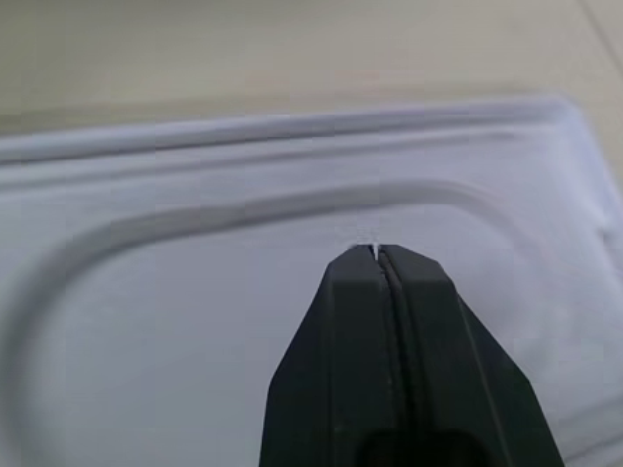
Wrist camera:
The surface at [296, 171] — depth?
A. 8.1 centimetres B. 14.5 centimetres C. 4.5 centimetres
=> B
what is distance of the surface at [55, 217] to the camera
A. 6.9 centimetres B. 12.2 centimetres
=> B
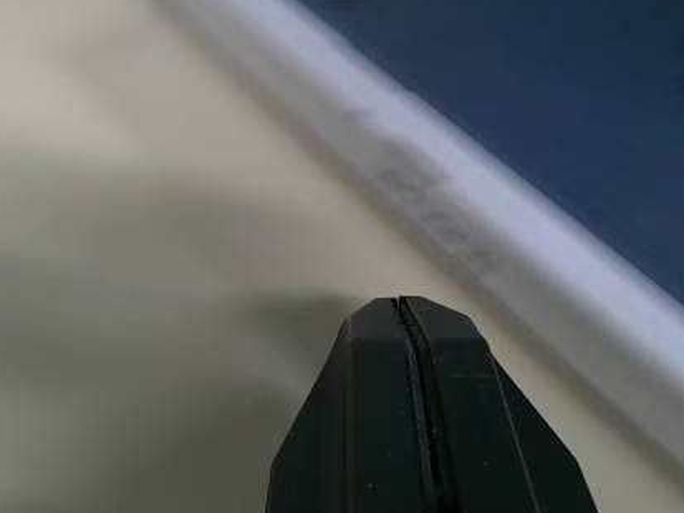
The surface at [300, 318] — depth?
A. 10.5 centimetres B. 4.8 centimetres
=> A
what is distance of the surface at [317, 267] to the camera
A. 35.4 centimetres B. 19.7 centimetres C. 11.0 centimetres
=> C
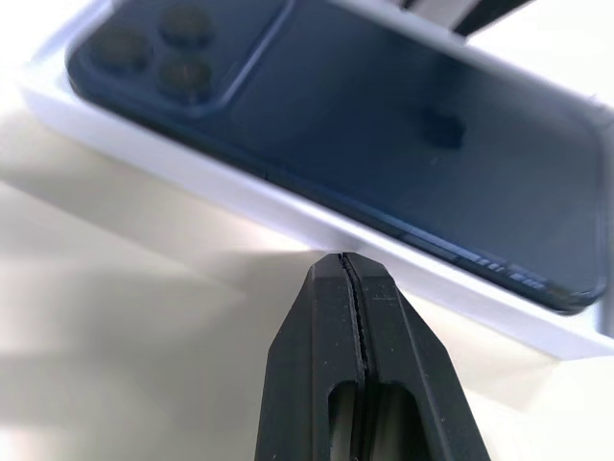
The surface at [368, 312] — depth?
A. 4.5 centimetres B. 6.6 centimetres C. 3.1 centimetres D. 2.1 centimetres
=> B
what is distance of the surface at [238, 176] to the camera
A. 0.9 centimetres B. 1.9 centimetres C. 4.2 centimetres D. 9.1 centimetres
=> D
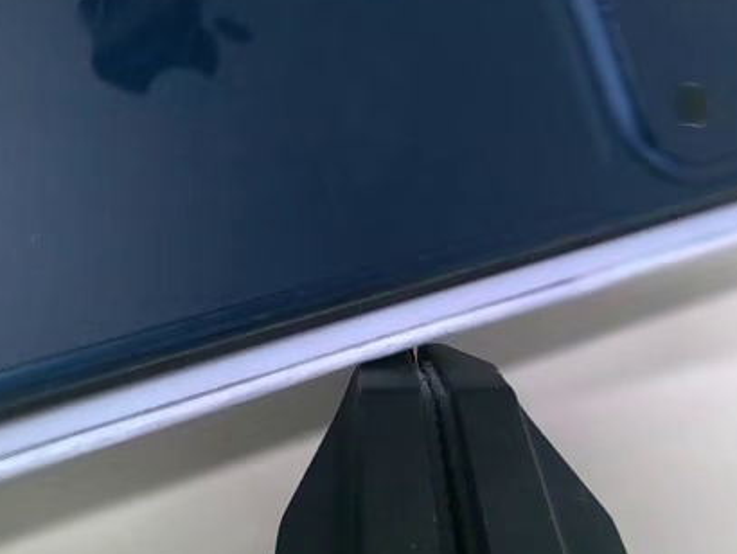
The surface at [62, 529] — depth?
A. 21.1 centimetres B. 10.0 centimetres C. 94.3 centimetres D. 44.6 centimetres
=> B
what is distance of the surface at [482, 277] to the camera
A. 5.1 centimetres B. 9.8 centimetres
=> B
